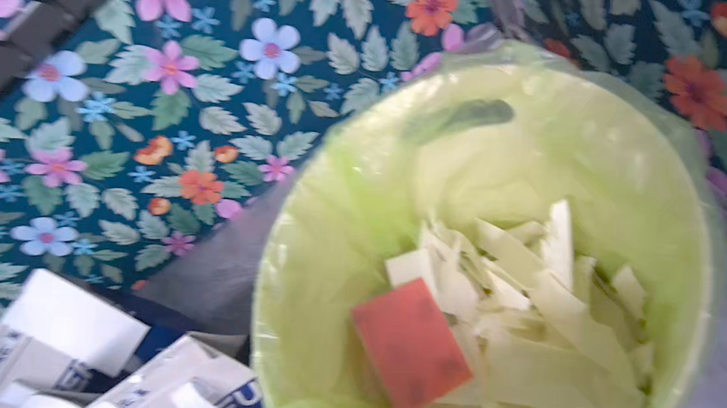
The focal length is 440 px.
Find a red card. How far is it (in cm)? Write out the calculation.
Position in the image: (415, 354)
Opposite edges: (375, 367), (451, 331)
Size in the image = sqrt((451 - 375)^2 + (367 - 331)^2) = 84 px
Real size ≈ 6.8 cm
Distance = focal length * real size / size in the image = 440 * 6.8 / 84 = 35.6 cm
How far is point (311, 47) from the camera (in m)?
0.67
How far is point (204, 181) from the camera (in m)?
0.78
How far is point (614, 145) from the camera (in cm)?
25.9
